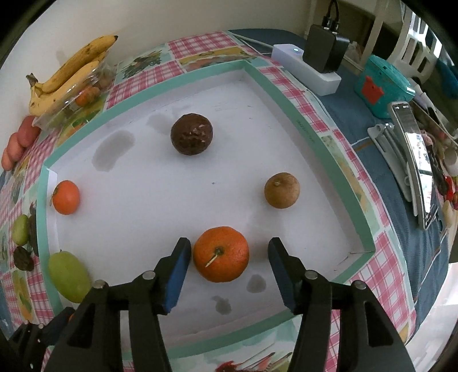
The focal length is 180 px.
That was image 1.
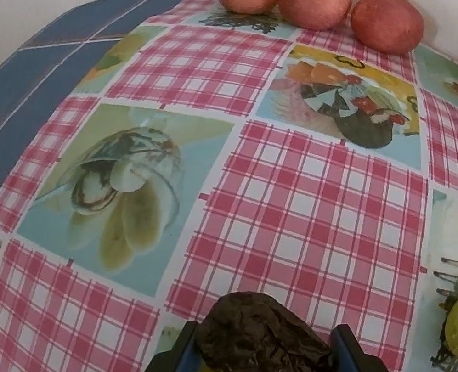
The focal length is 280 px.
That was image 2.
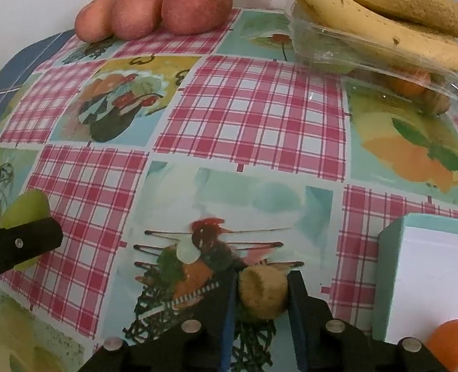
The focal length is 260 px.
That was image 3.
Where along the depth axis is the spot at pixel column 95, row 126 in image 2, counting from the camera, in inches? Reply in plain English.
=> The spot at pixel column 95, row 126 in image 2 sits about 7.5 in away.
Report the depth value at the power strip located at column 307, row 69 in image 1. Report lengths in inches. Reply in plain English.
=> The camera is 6.9 in from the power strip located at column 307, row 69 in image 1.
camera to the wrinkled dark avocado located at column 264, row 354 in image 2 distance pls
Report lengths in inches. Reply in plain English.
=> The camera is 3.2 in from the wrinkled dark avocado located at column 264, row 354 in image 2.
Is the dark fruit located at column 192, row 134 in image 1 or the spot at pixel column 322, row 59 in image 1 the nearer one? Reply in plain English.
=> Going with the dark fruit located at column 192, row 134 in image 1.
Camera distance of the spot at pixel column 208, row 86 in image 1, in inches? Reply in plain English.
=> Maybe 6.8 in.
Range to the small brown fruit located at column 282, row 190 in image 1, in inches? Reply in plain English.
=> 4.5 in or so.
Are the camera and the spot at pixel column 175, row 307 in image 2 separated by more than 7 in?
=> no
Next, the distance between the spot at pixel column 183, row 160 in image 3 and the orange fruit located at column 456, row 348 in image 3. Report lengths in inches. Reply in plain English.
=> roughly 7.3 in
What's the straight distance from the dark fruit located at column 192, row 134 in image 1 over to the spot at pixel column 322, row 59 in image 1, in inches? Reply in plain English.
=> They're about 7.7 in apart.
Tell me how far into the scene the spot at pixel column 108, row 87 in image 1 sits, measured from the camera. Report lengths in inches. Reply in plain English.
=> Roughly 8.6 in.
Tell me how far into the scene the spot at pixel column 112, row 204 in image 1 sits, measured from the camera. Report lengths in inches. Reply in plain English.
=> 5.4 in.
